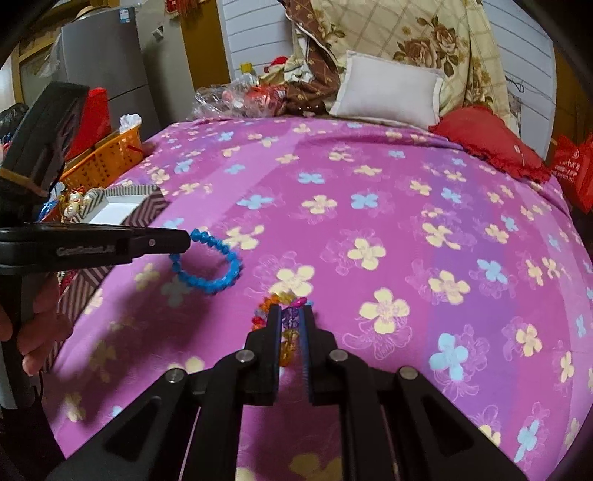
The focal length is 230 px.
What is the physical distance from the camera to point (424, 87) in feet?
1.826

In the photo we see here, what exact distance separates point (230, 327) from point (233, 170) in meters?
0.295

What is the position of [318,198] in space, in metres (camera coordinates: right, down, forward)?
(0.042, -0.070, 0.283)

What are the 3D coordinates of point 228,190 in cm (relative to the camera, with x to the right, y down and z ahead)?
(-8.8, -9.5, 32.8)

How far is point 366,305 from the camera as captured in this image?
173 mm

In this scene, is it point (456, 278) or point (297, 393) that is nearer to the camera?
point (297, 393)

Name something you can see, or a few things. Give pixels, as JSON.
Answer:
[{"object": "blue bead bracelet", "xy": [207, 264]}]

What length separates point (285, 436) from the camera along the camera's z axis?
0.111 meters

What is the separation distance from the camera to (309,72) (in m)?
0.719

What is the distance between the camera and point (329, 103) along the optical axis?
2.395 feet

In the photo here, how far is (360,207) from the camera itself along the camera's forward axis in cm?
26.3

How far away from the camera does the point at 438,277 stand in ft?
0.588

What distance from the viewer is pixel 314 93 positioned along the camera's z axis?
27.69 inches

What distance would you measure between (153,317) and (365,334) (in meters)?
0.188

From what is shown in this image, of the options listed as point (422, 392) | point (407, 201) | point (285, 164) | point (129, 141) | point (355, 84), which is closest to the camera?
point (422, 392)

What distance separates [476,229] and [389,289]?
169 millimetres

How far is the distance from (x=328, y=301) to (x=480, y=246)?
200mm

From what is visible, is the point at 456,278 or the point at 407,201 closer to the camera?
the point at 456,278
